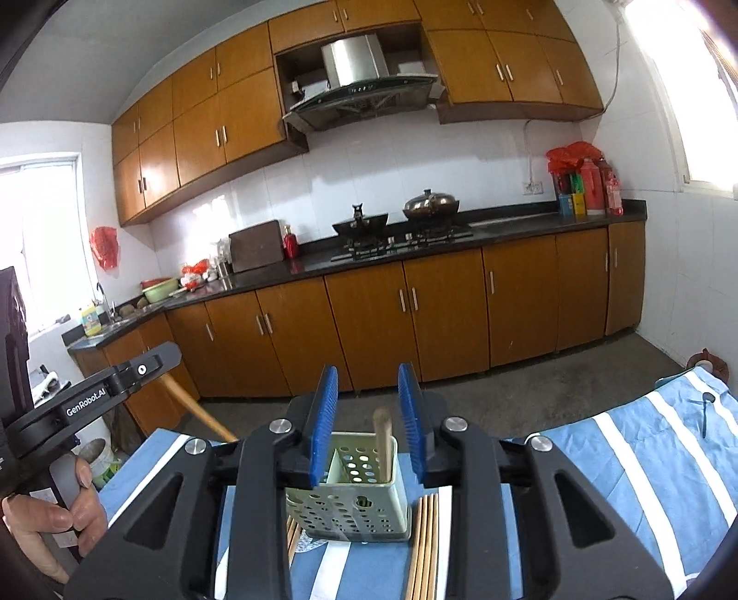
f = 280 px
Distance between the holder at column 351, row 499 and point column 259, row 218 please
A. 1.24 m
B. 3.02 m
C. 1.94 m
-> C
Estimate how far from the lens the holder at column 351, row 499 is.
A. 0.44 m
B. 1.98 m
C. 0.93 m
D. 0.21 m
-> D
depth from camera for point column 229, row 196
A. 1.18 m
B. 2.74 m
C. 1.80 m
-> C
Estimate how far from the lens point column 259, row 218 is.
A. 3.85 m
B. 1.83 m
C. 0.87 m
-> B
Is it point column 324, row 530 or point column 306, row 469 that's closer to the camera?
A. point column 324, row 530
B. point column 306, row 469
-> B
